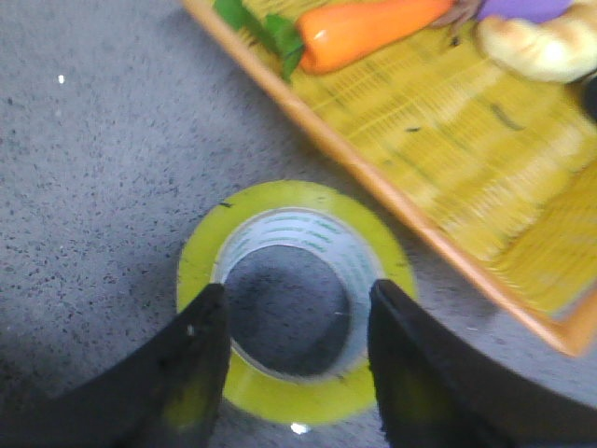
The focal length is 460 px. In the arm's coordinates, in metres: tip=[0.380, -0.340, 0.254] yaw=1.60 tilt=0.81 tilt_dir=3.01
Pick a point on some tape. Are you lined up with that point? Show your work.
Tape: at (303, 215)
Spot straight below the gripper: (257, 367)
Offset right in the image ≈ 0.022 m
Offset up in the image ≈ 0.077 m
Image right, in the arm's axes = (cos(yaw), sin(yaw)) = (cos(1.60), sin(1.60)) = (-0.029, 1.000)
Image up, in the arm's axes = (-sin(yaw), cos(yaw)) = (-1.000, -0.029)
Move = offset right × image right + offset up × image up = 0.022 × (-0.029, 1.000) + 0.077 × (-1.000, -0.029) = (-0.078, 0.020) m
Target = tip + move = (0.380, -0.340) + (-0.078, 0.020) = (0.302, -0.320) m
Distance to move = √((-0.078)² + 0.020²) = 0.081 m
Lined up (within 0.02 m)? 0.081 ≥ 0.02, so no
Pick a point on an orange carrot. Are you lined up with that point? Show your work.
Orange carrot: at (340, 33)
Spot straight below the gripper: (257, 367)
Offset right in the image ≈ 0.042 m
Offset up in the image ≈ 0.202 m
Image right, in the arm's axes = (cos(yaw), sin(yaw)) = (cos(1.60), sin(1.60)) = (-0.029, 1.000)
Image up, in the arm's axes = (-sin(yaw), cos(yaw)) = (-1.000, -0.029)
Move = offset right × image right + offset up × image up = 0.042 × (-0.029, 1.000) + 0.202 × (-1.000, -0.029) = (-0.203, 0.036) m
Target = tip + move = (0.380, -0.340) + (-0.203, 0.036) = (0.177, -0.304) m
Distance to move = √((-0.203)² + 0.036²) = 0.206 m
Lined up (within 0.02 m)? 0.206 ≥ 0.02, so no
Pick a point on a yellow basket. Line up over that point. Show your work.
Yellow basket: at (478, 153)
Spot straight below the gripper: (257, 367)
Offset right in the image ≈ 0.147 m
Offset up in the image ≈ 0.148 m
Image right, in the arm's axes = (cos(yaw), sin(yaw)) = (cos(1.60), sin(1.60)) = (-0.029, 1.000)
Image up, in the arm's axes = (-sin(yaw), cos(yaw)) = (-1.000, -0.029)
Move = offset right × image right + offset up × image up = 0.147 × (-0.029, 1.000) + 0.148 × (-1.000, -0.029) = (-0.152, 0.143) m
Target = tip + move = (0.380, -0.340) + (-0.152, 0.143) = (0.228, -0.197) m
Distance to move = √((-0.152)² + 0.143²) = 0.209 m
Lined up before moving (within 0.02 m)? 0.209 ≥ 0.02, so no
